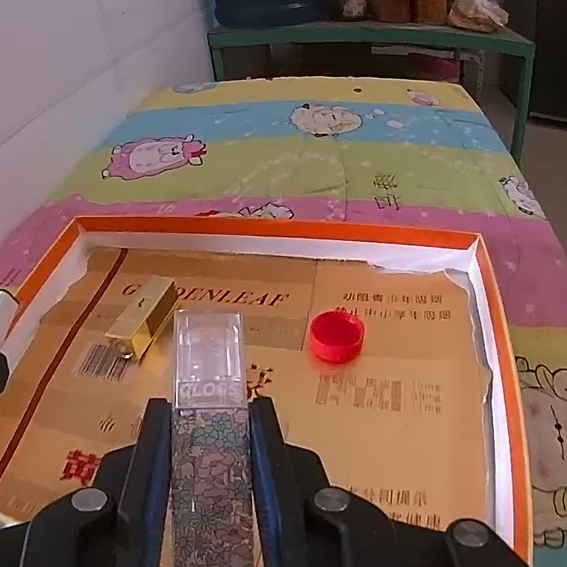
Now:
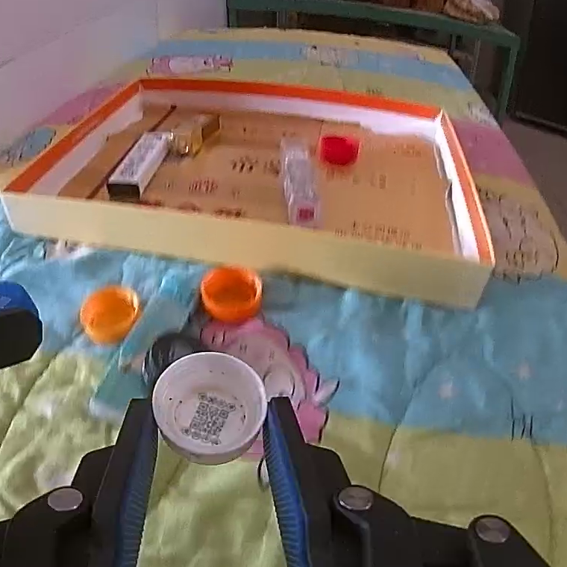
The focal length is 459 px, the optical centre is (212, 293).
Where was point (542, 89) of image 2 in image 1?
[554, 86]
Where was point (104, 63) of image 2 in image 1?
[54, 164]
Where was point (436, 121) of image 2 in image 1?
[470, 250]
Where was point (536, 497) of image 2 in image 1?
out of view
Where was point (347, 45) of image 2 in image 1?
[346, 95]
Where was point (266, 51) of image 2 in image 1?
[248, 120]
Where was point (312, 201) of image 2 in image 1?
hidden
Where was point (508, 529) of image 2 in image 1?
on the gripper
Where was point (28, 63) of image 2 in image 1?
out of view
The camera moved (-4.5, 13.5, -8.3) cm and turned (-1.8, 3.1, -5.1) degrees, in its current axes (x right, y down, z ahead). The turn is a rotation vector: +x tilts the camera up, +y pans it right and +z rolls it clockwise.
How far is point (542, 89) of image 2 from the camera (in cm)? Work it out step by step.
In image 1: (554, 86)
Lens distortion: too large to triangulate
Depth by eye ~ 159.3 cm
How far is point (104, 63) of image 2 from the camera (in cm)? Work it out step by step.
In image 1: (54, 164)
Lens distortion: too large to triangulate
Depth by eye ~ 55.9 cm
